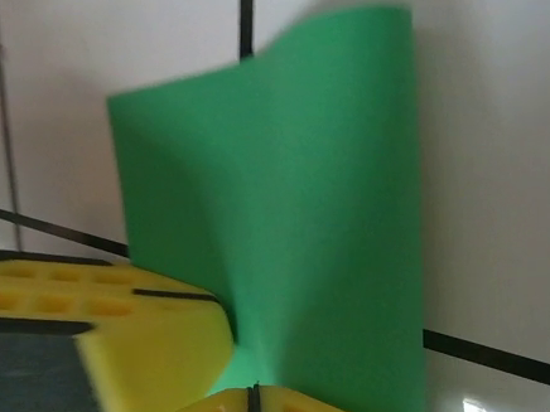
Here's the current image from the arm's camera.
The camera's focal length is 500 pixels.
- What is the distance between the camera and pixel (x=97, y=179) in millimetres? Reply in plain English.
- Depth: 143 millimetres.
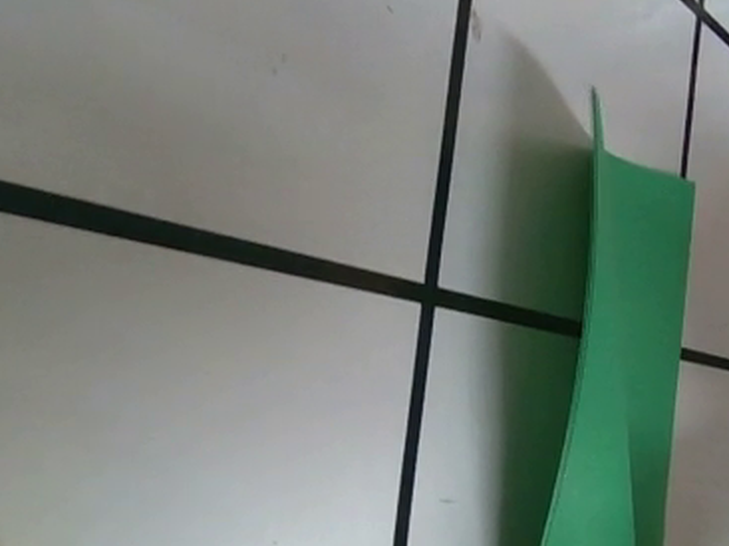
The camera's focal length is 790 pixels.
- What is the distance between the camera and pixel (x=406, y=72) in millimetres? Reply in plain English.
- Depth: 150 millimetres.
